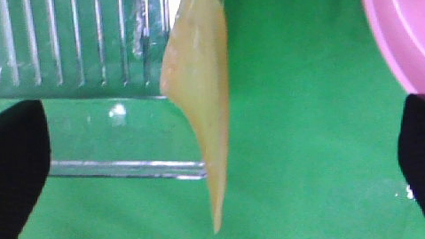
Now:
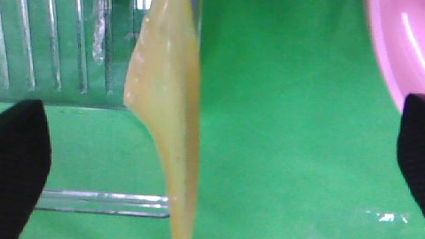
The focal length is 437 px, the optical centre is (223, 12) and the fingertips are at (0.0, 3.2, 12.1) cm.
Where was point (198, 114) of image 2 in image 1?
[227, 95]
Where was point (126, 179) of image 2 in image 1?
[167, 152]
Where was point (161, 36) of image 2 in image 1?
[190, 30]
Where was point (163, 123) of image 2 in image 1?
[196, 105]
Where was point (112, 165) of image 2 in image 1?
[154, 142]
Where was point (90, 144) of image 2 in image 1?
[134, 126]
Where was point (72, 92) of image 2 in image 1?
[115, 85]
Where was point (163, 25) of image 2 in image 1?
[191, 20]
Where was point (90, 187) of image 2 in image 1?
[136, 158]
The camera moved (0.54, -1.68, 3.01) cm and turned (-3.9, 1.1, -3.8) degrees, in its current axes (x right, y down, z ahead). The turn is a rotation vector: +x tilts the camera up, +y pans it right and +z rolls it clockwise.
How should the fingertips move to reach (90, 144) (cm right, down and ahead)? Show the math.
Match in image 1: (134, 126)
Lens distortion: small
Corrected for the turn = (134, 126) rotated by (3.9, -1.1, 3.8) degrees = (120, 89)
Parallax in y = 89 - 144 = -55 px
Pixels from centre = 89 - 12 = 77 px
Depth = (focal length * move down - pixels from centre * move ahead) / parallax = (437 * (-1.68) - 77 * 3.01) / (-55) = (-734.16 - 231.77) / (-55) = -965.93 / (-55) = 17.6 cm
Right of the camera = (x - centre x) * depth / focal length = (90 - 223) * 17.6 / 437 = -5.4 cm
Down from the camera = (y - centre y) * depth / focal length = (144 - 12) * 17.6 / 437 = 5.3 cm
Offset = (right, down, depth) - fingertips = (-5.4, 5.3, 17.6) - (0.0, 3.2, 12.1) = (-5.4, 2.1, 5.5) cm
Would closing now pinch that exact spot? no
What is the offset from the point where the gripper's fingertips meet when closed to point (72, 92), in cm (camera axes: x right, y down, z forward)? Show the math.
Match in image 1: (115, 85)
Lens distortion: small
Corrected for the turn = (115, 85) rotated by (3.9, -1.1, 3.8) degrees = (103, 47)
Parallax in y = 47 - 92 = -45 px
Pixels from centre = 47 - 12 = 35 px
Depth = (focal length * move down - pixels from centre * move ahead) / parallax = (437 * (-1.68) - 35 * 3.01) / (-45) = (-734.16 - 105.35) / (-45) = -839.51 / (-45) = 18.7 cm
Right of the camera = (x - centre x) * depth / focal length = (72 - 223) * 18.7 / 437 = -6.5 cm
Down from the camera = (y - centre y) * depth / focal length = (92 - 12) * 18.7 / 437 = 3.4 cm
Offset = (right, down, depth) - fingertips = (-6.5, 3.4, 18.7) - (0.0, 3.2, 12.1) = (-6.5, 0.2, 6.6) cm
Would closing now pinch that exact spot? no
